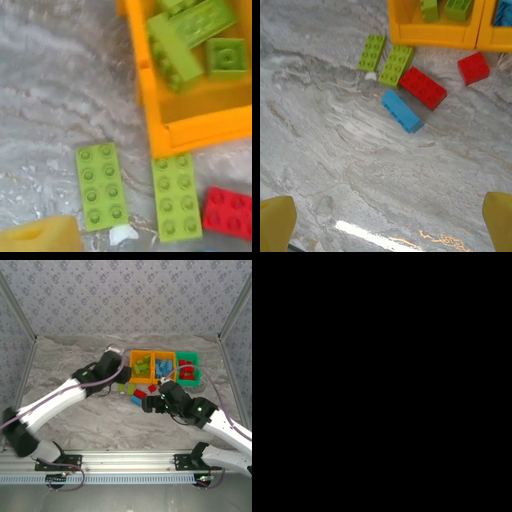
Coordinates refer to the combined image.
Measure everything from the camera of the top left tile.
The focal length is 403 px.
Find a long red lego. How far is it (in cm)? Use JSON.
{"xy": [244, 215], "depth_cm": 30.6}
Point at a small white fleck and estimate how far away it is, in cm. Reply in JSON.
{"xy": [122, 234], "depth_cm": 30.6}
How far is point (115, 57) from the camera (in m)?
0.360
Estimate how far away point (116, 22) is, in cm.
37.3
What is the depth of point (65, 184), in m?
0.313
